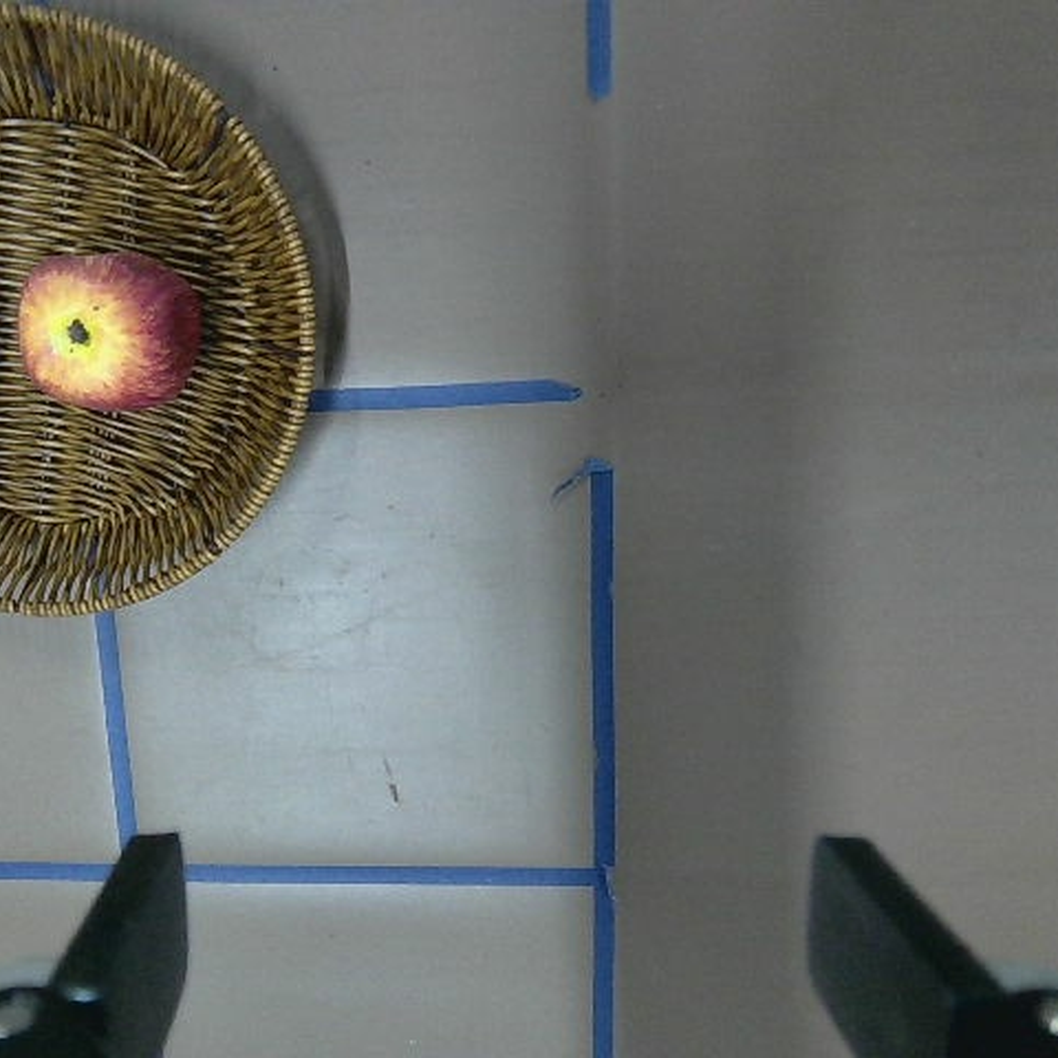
* **estimated width of the apple at pixel column 109, row 320:** 0.069 m
* **the apple at pixel column 109, row 320 depth (from camera):** 0.395 m
